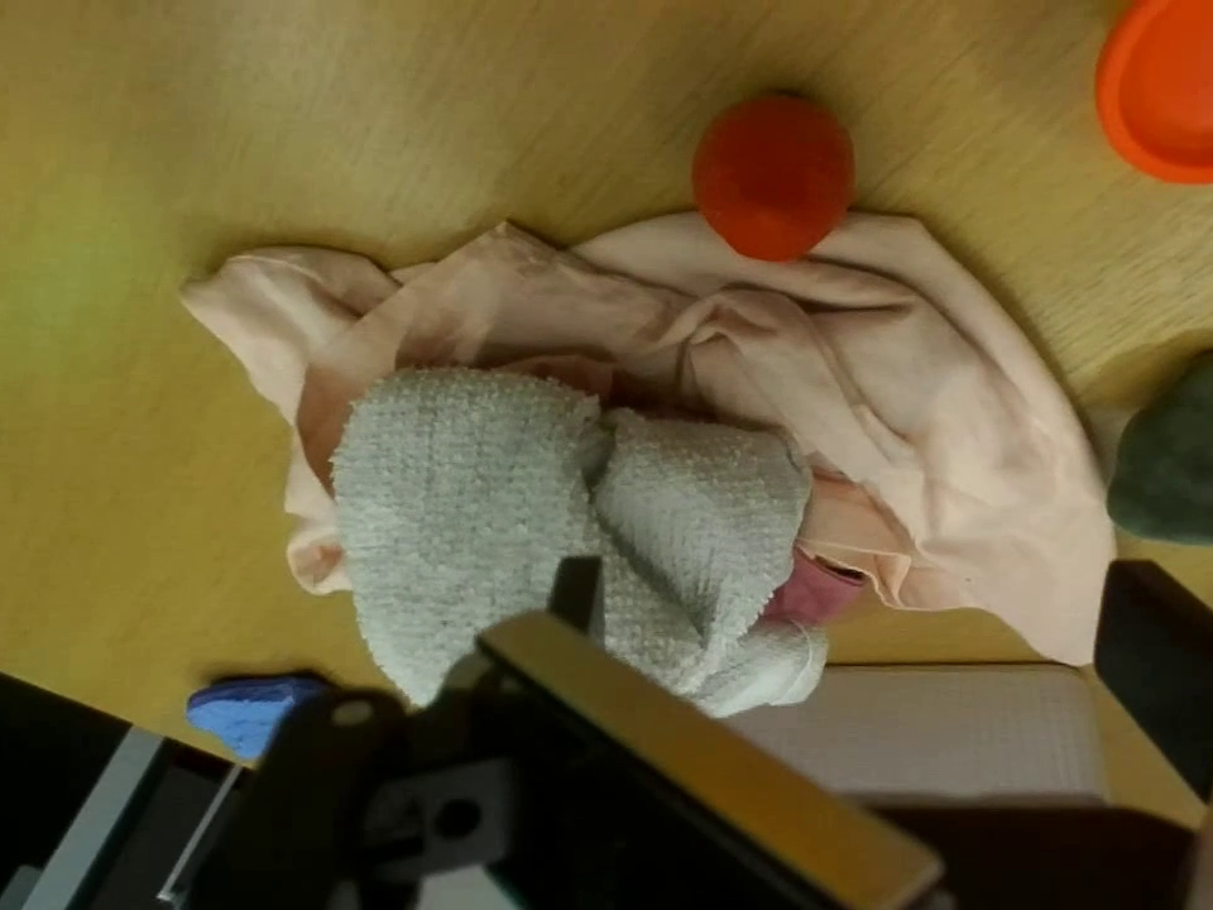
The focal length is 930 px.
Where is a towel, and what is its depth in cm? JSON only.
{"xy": [499, 478], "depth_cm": 26.8}
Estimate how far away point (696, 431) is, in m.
0.292
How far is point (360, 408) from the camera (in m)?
0.289
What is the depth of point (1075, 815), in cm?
9.4
